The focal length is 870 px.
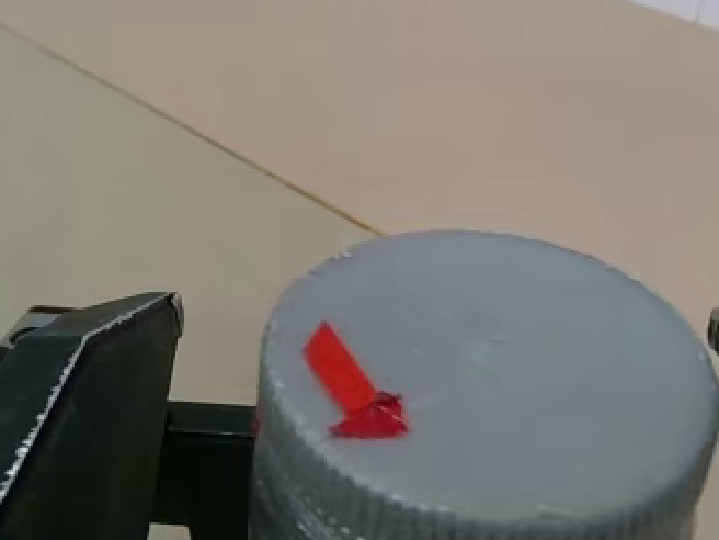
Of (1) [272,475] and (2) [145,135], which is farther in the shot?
(2) [145,135]

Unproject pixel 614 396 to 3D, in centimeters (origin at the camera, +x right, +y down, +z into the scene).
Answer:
(2.5, 1.2, 8.4)

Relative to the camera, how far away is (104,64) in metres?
0.498

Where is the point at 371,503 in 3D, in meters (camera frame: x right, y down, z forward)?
(0.001, 0.020, 0.074)

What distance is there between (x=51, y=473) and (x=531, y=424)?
4.1 centimetres

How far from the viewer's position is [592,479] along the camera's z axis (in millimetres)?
76

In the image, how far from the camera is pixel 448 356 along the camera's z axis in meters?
0.086

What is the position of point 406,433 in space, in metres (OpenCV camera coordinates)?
(0.004, 0.015, 0.078)

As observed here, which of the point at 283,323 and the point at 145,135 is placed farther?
the point at 145,135

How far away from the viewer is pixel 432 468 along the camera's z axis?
75 millimetres

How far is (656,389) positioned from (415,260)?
0.028 m

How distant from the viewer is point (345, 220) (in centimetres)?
37.8

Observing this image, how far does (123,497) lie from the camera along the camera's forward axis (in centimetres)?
8.0

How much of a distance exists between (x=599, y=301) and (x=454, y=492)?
31 mm

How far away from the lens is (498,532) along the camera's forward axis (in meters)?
0.072

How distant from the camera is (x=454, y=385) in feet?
0.273

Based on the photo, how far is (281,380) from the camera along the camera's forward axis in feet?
0.257
